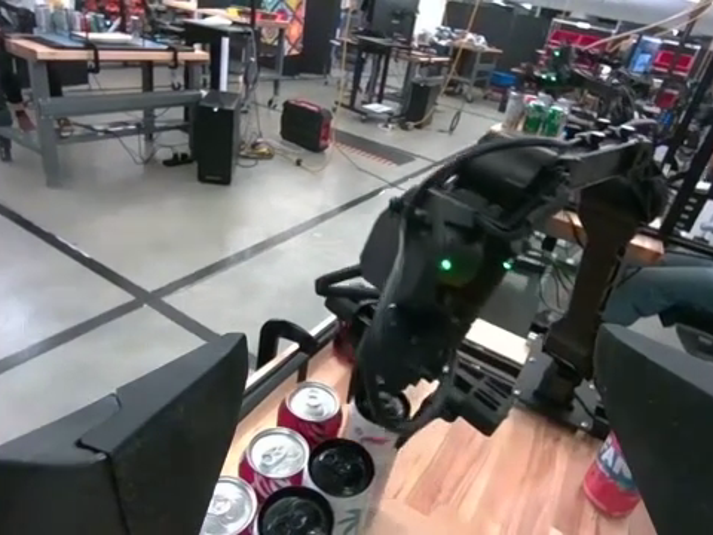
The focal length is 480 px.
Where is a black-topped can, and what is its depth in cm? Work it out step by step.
Pixel: (339, 470)
Edges: (303, 481), (369, 491)
Apparent span = sqrt((369 - 303)^2 + (491 - 481)^2) = 67 px
Actual span: about 5.1 cm
Depth = focal length * actual span / apparent span = 480 * 5.1 / 67 = 36.5 cm
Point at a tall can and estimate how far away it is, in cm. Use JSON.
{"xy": [274, 462], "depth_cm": 41.0}
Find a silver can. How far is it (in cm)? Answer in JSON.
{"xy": [228, 497], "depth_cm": 37.5}
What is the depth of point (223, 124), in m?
3.491
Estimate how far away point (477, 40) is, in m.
5.012
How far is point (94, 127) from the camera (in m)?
3.395
